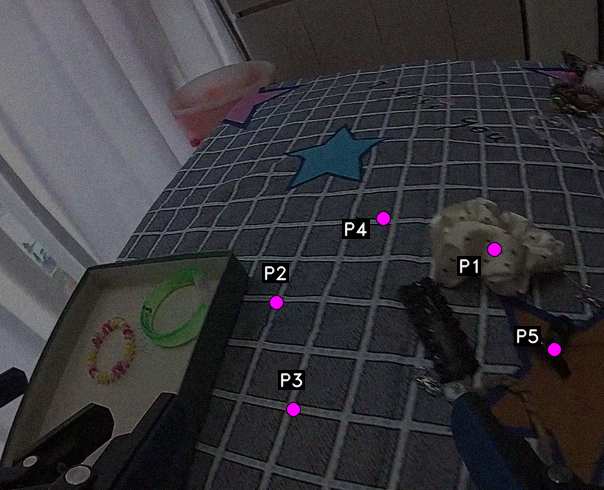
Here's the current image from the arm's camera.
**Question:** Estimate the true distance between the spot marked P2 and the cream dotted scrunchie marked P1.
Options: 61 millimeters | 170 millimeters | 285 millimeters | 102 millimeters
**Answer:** 170 millimeters

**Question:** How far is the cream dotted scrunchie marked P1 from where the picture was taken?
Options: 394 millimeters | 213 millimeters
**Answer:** 213 millimeters

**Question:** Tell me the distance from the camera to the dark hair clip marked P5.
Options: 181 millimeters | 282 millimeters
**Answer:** 181 millimeters

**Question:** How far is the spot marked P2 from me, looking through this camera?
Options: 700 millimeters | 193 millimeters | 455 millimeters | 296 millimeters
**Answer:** 296 millimeters

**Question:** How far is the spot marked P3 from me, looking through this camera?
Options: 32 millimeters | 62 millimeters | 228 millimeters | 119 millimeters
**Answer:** 228 millimeters

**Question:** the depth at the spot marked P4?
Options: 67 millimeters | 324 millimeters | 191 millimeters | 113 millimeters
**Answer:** 324 millimeters

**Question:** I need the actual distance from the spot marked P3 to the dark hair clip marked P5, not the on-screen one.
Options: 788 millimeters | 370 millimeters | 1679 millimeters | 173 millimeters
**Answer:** 173 millimeters

